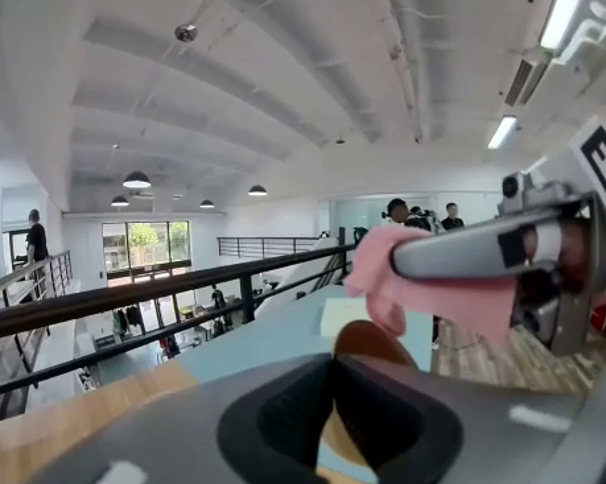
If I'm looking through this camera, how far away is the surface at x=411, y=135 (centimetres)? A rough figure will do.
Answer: From the viewpoint of this photo, the surface at x=411, y=135 is 441 cm away.
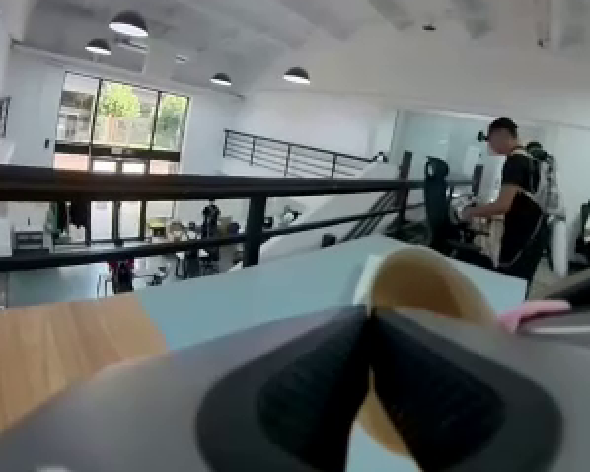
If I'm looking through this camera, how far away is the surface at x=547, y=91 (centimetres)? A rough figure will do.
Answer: From the viewpoint of this photo, the surface at x=547, y=91 is 326 cm away.
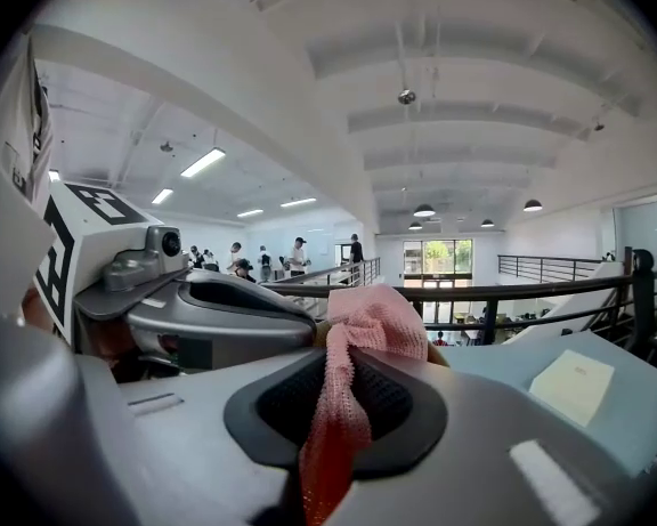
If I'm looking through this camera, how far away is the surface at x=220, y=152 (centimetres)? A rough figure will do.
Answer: From the viewpoint of this photo, the surface at x=220, y=152 is 221 cm away.
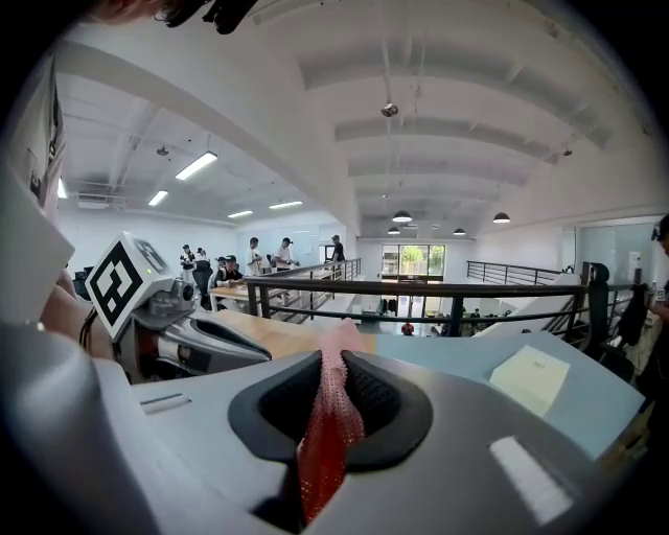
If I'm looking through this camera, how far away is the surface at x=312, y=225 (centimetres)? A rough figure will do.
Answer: From the viewpoint of this photo, the surface at x=312, y=225 is 594 cm away.
